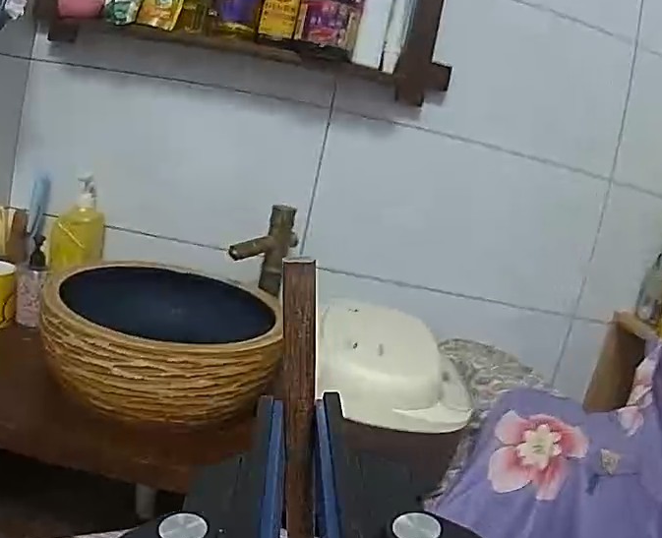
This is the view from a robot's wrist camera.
(1) What distance separates point (564, 145) from the camera?
[A] 1128 millimetres
[B] 786 millimetres
[C] 1618 millimetres
[D] 548 millimetres
Solution: A
(2) What distance separates point (610, 269) from the camera?
[A] 347 millimetres
[B] 524 millimetres
[C] 1199 millimetres
[D] 793 millimetres
Solution: C
(3) What distance separates point (442, 340) from the camera?
[A] 1211 millimetres
[B] 285 millimetres
[C] 747 millimetres
[D] 461 millimetres
Solution: A
(4) What distance separates point (561, 258) from the camera?
[A] 827 millimetres
[B] 1185 millimetres
[C] 1697 millimetres
[D] 578 millimetres
Solution: B
(5) What distance separates point (488, 224) from the camera?
[A] 682 millimetres
[B] 402 millimetres
[C] 1158 millimetres
Solution: C
(6) What distance separates point (261, 127) from the camera?
[A] 1083 millimetres
[B] 1837 millimetres
Solution: A
